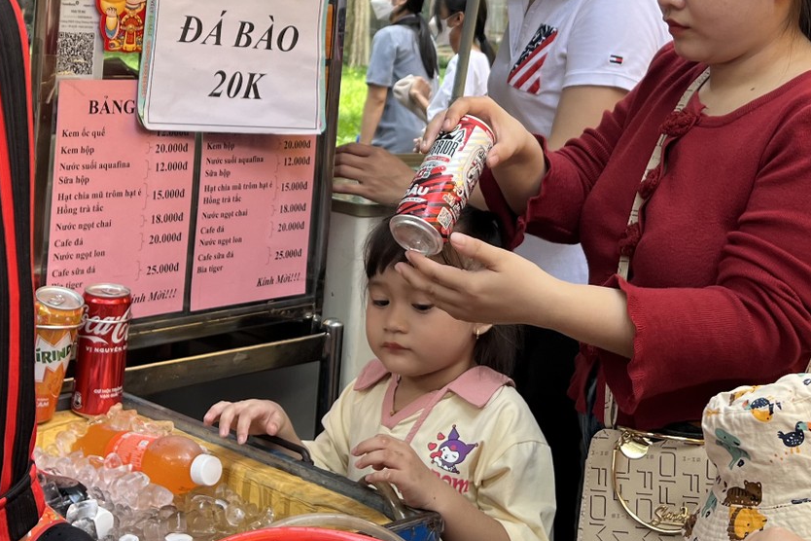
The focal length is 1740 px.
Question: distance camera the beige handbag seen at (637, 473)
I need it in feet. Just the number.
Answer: 5.9

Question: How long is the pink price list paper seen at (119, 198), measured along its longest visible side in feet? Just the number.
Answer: 0.9

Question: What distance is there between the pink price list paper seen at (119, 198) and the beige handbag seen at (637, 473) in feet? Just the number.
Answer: 2.2

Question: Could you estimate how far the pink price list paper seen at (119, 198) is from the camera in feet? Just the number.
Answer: 6.6

